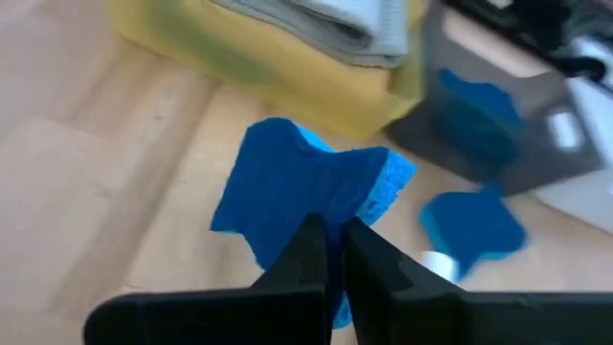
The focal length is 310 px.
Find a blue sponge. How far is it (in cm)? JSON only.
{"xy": [473, 229], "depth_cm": 27.1}
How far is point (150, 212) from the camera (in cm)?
18.9
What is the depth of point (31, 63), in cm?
20.3
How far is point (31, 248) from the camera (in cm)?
15.8
